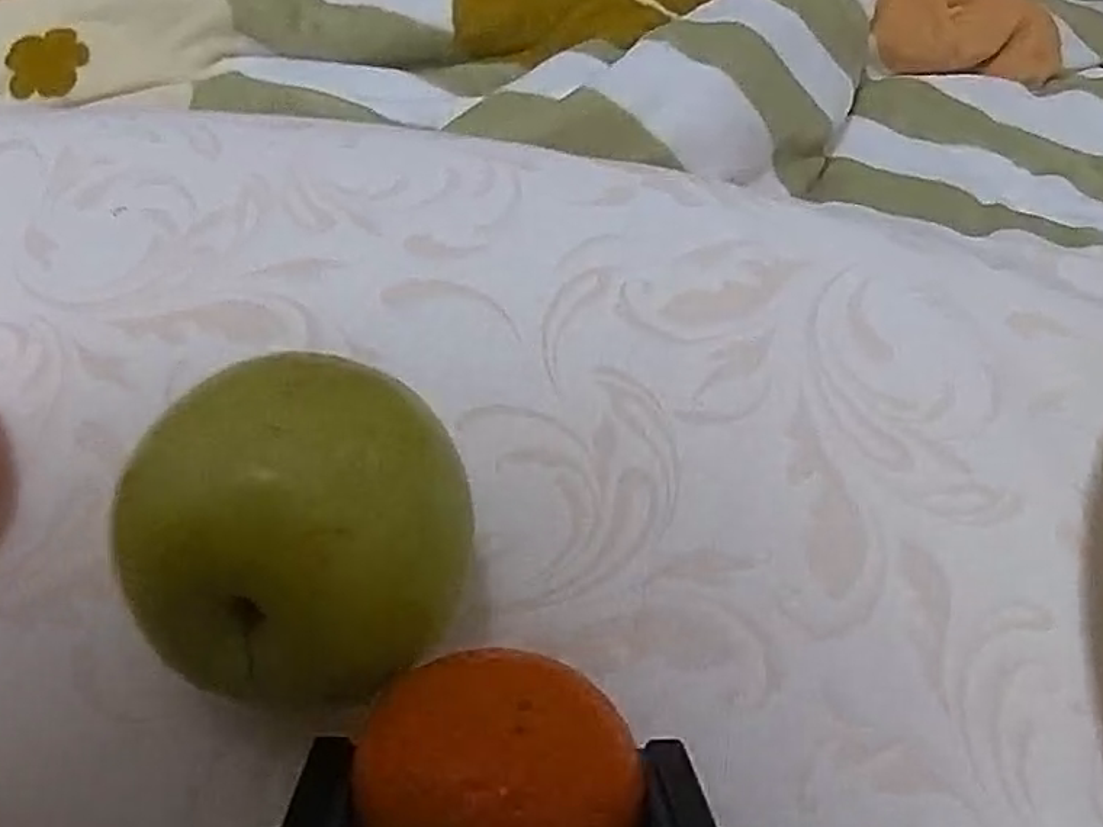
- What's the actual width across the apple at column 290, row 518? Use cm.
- 5.1 cm
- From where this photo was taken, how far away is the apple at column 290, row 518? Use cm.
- 11.1 cm
